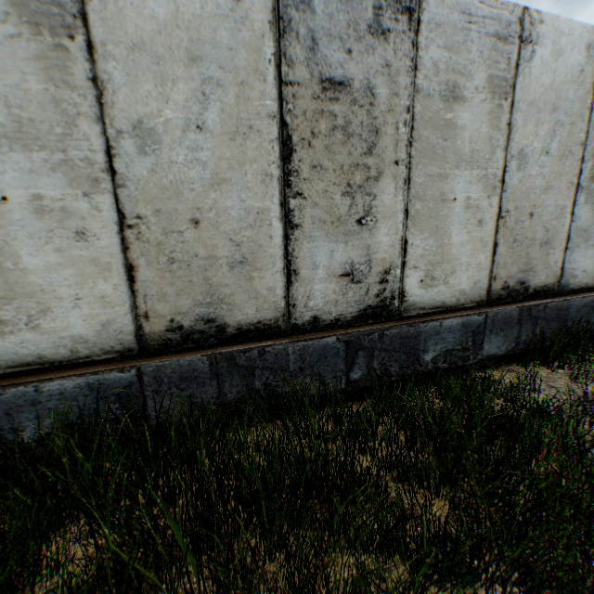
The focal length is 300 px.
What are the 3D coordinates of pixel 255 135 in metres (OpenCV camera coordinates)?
(-0.32, -1.25, 2.30)

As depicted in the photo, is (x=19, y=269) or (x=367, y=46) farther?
(x=367, y=46)

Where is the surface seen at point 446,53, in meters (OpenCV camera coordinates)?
(1.35, -2.19, 2.67)

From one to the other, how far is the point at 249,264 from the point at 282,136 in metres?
1.06

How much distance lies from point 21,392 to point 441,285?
381cm

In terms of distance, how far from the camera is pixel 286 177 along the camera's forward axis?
245 cm

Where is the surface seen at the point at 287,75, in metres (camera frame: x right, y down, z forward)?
(-0.07, -1.70, 2.29)

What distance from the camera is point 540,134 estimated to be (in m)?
3.22

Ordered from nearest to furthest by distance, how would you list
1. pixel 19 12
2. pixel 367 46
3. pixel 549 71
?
pixel 19 12 → pixel 367 46 → pixel 549 71

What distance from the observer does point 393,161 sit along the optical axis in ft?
8.96

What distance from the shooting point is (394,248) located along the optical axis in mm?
2939

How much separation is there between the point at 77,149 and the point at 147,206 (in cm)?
52

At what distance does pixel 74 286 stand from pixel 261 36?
226 centimetres

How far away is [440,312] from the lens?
3.32 m

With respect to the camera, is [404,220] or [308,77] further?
[404,220]

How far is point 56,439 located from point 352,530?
6.74 feet

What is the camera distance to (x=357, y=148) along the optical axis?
8.51 feet

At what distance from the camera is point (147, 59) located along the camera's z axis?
1.99m

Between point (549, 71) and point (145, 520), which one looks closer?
point (145, 520)

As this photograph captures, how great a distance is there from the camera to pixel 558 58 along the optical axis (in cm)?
308

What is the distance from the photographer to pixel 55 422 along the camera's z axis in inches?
80.2

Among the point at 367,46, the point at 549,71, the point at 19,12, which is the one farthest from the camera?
the point at 549,71

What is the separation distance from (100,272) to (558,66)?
15.8 feet
